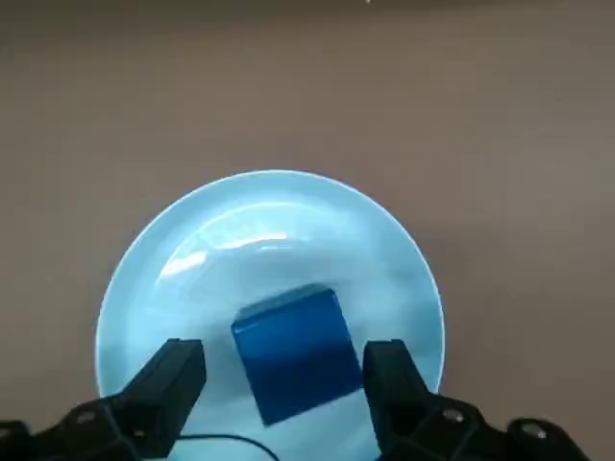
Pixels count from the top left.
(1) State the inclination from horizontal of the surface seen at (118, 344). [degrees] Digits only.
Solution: 37
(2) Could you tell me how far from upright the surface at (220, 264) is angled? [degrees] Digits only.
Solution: 89
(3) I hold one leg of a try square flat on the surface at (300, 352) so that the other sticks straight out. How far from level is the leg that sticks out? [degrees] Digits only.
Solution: 89
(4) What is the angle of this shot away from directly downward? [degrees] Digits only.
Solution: 8
